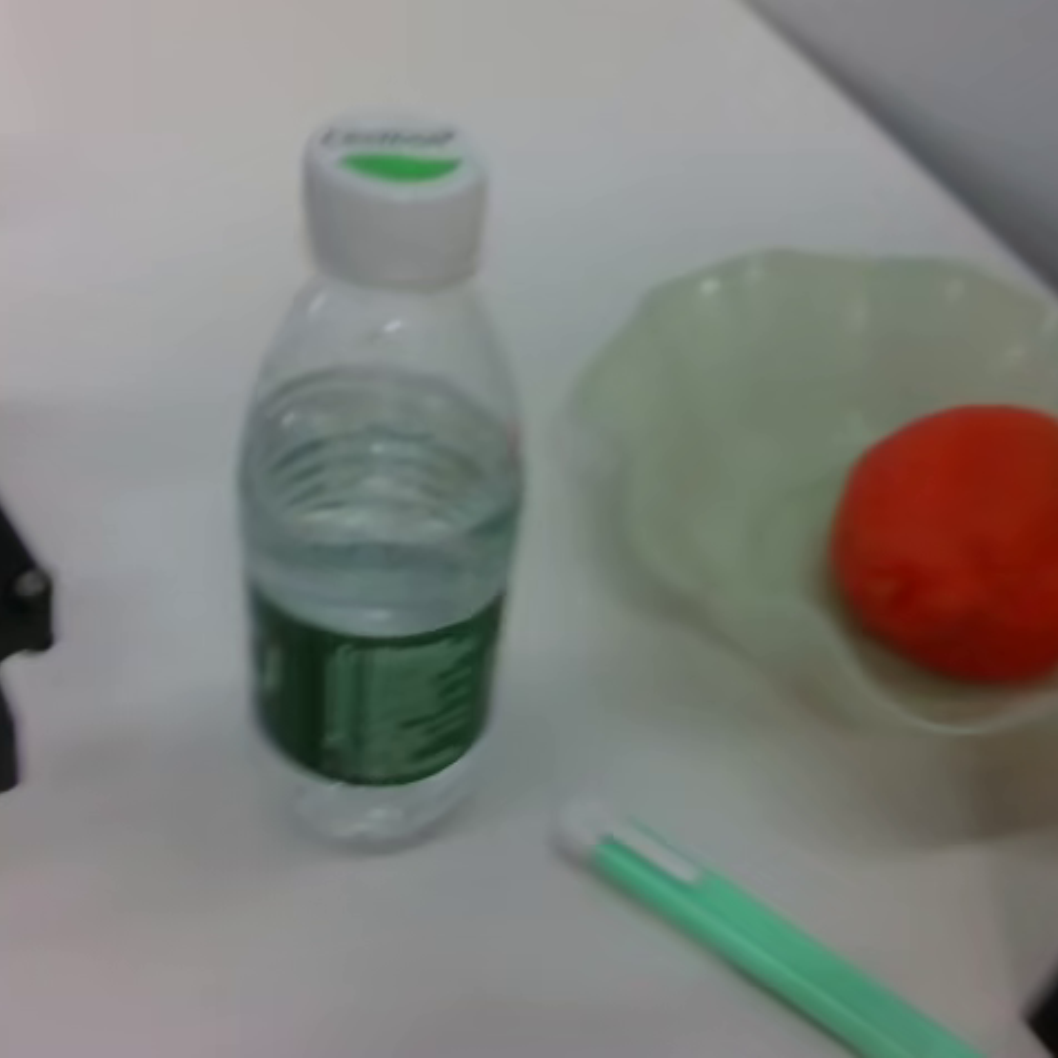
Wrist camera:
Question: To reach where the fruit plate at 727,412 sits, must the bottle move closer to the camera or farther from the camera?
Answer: farther

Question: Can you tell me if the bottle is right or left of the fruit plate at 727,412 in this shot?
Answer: left

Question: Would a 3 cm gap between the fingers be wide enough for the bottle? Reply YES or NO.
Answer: NO

